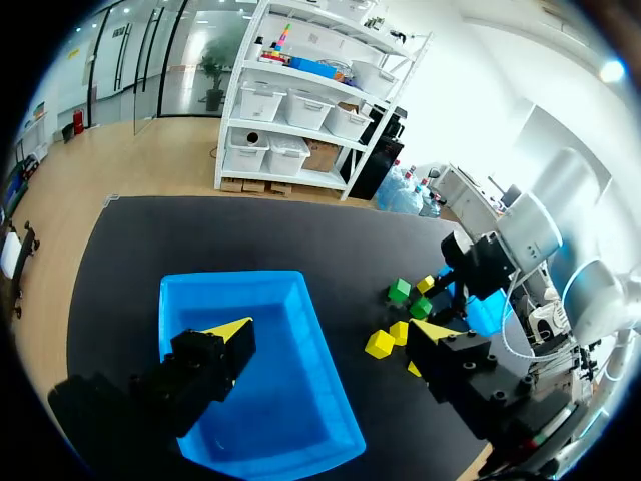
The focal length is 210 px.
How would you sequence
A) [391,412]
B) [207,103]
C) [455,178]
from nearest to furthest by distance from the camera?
1. [391,412]
2. [207,103]
3. [455,178]

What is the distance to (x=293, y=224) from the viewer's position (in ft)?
1.317

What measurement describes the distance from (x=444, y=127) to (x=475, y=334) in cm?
306.7

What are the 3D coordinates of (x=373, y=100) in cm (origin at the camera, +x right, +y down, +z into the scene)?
(30.4, -102.4, 122.4)

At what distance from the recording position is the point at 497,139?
2387 mm

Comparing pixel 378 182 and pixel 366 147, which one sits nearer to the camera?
pixel 366 147

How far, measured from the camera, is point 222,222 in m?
0.338

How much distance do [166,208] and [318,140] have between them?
4.725 ft

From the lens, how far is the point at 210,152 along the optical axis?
1655mm

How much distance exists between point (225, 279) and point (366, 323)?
0.224 metres

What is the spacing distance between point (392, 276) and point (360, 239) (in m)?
0.104

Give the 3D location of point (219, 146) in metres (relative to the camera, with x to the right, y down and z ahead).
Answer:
(-0.744, -0.661, 1.172)

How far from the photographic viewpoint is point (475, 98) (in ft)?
6.172

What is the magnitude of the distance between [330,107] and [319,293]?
1330mm

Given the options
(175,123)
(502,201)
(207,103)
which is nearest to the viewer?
(175,123)

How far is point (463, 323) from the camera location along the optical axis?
0.410 metres

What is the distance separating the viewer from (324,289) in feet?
1.102

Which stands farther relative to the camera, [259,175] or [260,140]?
[259,175]

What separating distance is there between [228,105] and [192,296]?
1.275 metres

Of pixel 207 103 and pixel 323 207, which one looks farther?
pixel 207 103

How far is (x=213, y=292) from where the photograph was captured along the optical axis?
218mm

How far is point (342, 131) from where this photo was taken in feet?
4.560

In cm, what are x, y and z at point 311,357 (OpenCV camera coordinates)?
(-2.1, 13.1, 22.2)
